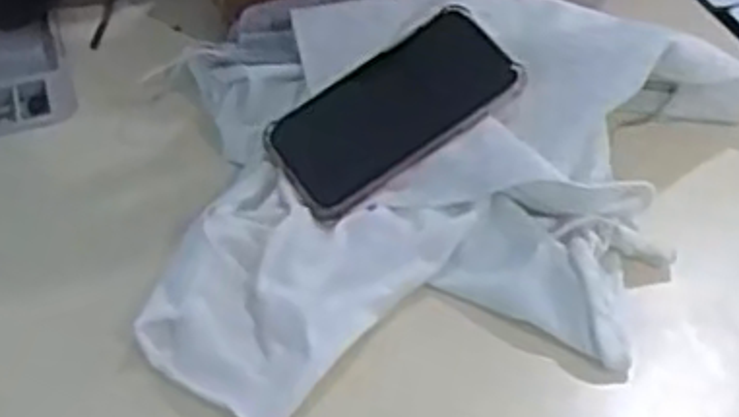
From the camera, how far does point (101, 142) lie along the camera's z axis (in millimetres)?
683

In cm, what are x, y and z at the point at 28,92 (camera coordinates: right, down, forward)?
(-23.7, -8.1, 74.4)

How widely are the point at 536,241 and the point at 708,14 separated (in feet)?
0.959

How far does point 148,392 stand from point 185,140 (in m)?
0.217

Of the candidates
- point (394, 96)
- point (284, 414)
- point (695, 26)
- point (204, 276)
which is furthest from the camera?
point (695, 26)

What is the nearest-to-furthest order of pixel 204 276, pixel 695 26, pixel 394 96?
1. pixel 204 276
2. pixel 394 96
3. pixel 695 26

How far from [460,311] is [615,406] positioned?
92mm

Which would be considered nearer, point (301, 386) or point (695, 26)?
point (301, 386)

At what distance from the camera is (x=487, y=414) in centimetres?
52.5

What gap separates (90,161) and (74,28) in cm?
17.0

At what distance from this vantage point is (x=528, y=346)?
1.808 ft

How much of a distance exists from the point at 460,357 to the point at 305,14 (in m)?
0.259

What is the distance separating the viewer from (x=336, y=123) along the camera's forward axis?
0.647 meters

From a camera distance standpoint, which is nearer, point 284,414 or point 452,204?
point 284,414

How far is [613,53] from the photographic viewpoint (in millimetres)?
613

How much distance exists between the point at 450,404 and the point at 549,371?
5.4 cm

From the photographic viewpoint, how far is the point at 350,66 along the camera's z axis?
66.2cm

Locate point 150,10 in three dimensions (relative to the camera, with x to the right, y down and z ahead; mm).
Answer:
(-165, -149, 806)

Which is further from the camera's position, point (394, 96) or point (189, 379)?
point (394, 96)

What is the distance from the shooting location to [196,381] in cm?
53.3

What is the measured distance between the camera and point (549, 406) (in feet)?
1.732

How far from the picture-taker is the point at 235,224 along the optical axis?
598 mm

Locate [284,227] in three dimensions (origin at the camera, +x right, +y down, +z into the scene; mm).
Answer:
(-48, 11, 602)
